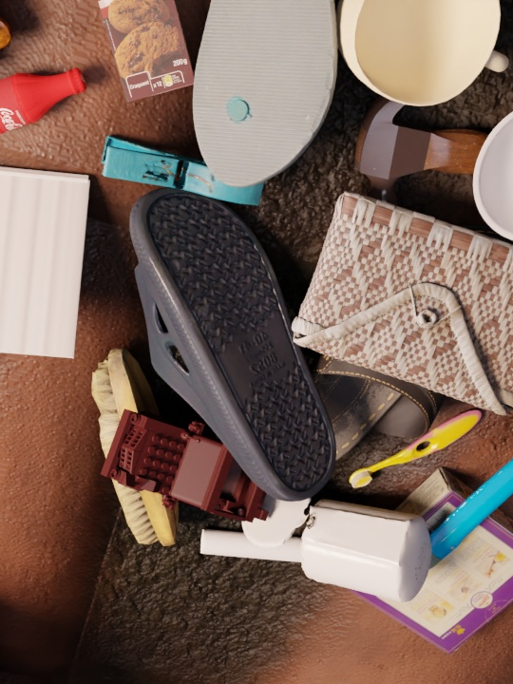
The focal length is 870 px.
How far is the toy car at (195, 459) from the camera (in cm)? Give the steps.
Edges: (105, 459), (268, 511)
True span parallel to the image plane ≈ 14.2 cm
Span in the image = sqrt((268 - 105)^2 + (511 - 459)^2) = 171 px
Depth = focal length * true span / span in the image = 870 * 14.2 / 171 = 72.2 cm
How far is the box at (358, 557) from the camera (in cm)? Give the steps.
Edges: (301, 534), (429, 567)
True span parallel to the image plane ≈ 11.9 cm
Span in the image = sqrt((429 - 301)^2 + (567 - 534)^2) = 132 px
Depth = focal length * true span / span in the image = 870 * 11.9 / 132 = 78.4 cm
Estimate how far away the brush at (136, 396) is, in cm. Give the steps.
Edges: (114, 348), (153, 543)
True span parallel to the image plane ≈ 17.3 cm
Span in the image = sqrt((153 - 114)^2 + (543 - 348)^2) = 199 px
Depth = focal length * true span / span in the image = 870 * 17.3 / 199 = 75.6 cm
